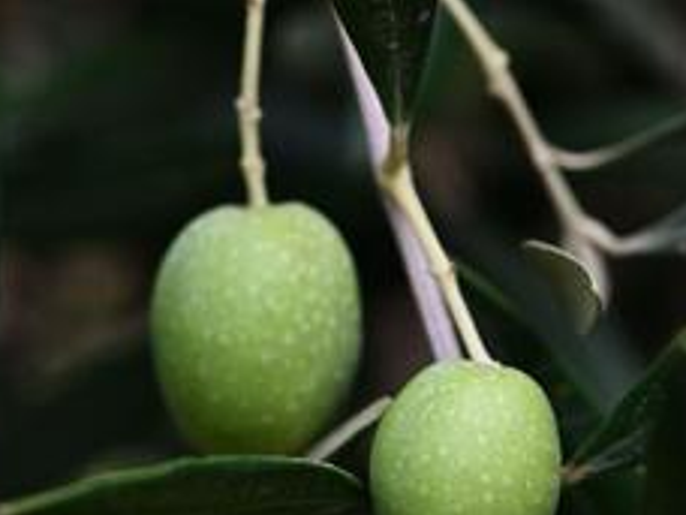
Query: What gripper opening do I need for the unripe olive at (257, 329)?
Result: Around 21 millimeters.
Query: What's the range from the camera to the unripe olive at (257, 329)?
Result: Around 367 millimeters.
